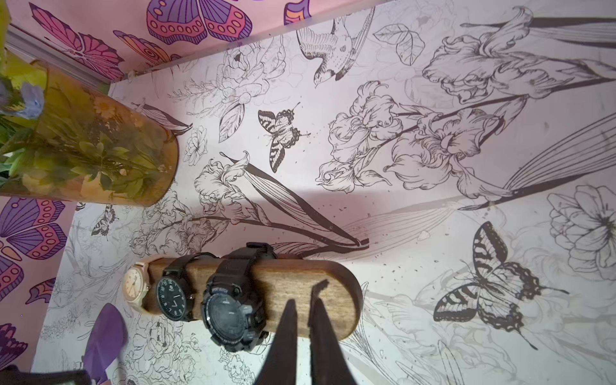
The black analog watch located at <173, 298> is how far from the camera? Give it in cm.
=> Approximately 19.9 cm
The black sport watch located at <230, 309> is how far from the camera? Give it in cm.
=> Approximately 16.2 cm
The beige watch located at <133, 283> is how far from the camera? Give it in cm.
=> Approximately 22.0 cm
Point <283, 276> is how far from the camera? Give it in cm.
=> Approximately 16.2 cm
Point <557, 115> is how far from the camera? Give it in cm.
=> Approximately 18.3 cm
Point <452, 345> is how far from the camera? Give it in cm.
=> Approximately 18.2 cm
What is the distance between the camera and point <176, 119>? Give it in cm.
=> Approximately 40.2 cm
